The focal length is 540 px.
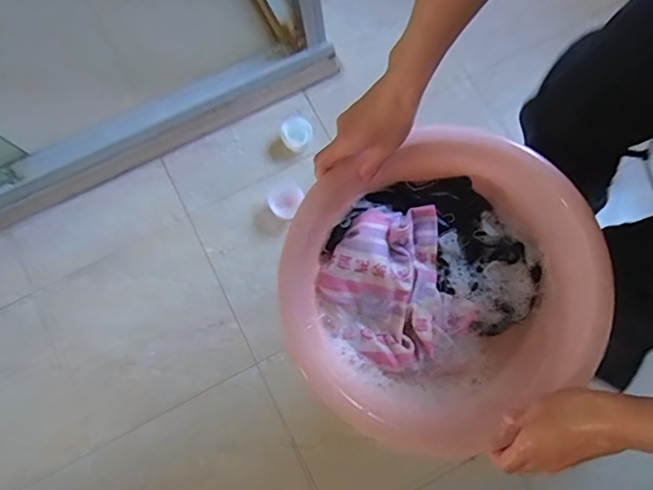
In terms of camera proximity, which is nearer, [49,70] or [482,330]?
[482,330]

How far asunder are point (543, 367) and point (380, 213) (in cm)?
23.2

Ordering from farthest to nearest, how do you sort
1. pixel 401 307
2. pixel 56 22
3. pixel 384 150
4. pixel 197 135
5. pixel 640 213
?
pixel 56 22
pixel 197 135
pixel 640 213
pixel 401 307
pixel 384 150

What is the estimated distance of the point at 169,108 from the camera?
0.95 metres

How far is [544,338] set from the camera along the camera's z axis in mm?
555

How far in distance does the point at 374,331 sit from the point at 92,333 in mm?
604

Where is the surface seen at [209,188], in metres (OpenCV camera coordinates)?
(-0.212, -0.103, 0.999)

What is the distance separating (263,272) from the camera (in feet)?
3.14

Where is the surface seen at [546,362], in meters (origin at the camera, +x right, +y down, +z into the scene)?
(0.227, 0.121, 0.536)

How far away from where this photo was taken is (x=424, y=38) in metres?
0.43

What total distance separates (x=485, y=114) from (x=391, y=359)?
2.063ft

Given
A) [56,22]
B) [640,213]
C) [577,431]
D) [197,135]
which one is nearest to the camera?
[577,431]

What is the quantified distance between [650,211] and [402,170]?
0.55 m

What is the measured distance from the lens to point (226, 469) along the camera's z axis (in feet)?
2.89

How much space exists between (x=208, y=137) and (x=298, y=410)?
526mm

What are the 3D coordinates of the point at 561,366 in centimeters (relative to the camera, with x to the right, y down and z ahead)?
(23.4, 12.1, 51.6)

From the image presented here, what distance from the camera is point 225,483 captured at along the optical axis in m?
0.88

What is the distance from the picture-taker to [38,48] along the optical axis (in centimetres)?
126.7

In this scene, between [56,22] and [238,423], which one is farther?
[56,22]

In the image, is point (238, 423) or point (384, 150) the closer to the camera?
point (384, 150)

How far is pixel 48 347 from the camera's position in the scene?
3.151 ft

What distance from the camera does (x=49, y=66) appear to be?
129.7cm

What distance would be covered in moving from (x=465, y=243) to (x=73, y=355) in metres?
0.72
